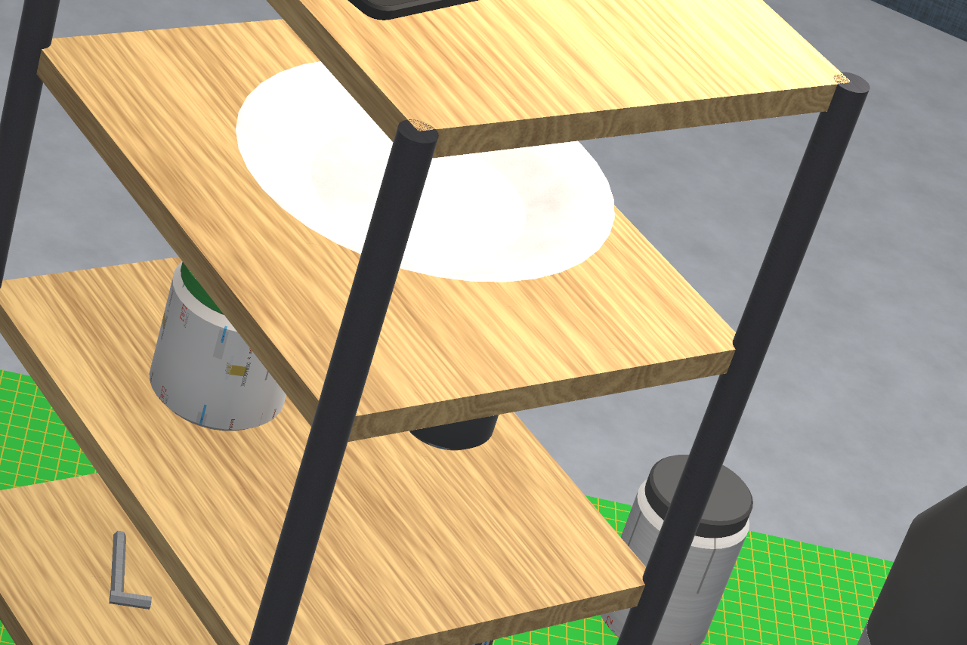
distance the hex key near x=119, y=577 and the plate near x=461, y=197 -> 1.2 feet
Guess how far the spot at pixel x=43, y=625 is from the lens. -> 6.1 feet
Compared with the spot at pixel x=430, y=387, is the hex key near x=119, y=577 closer to the camera? -> no
How far away does the spot at pixel x=140, y=218 sit from the point where this was shot? -> 11.2 feet
